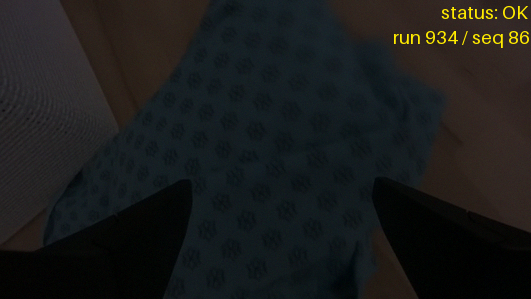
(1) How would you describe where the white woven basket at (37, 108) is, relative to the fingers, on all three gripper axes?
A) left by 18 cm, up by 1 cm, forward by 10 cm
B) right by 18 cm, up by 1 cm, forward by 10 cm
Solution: A
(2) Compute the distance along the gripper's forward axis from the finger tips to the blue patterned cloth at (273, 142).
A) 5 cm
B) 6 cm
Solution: A
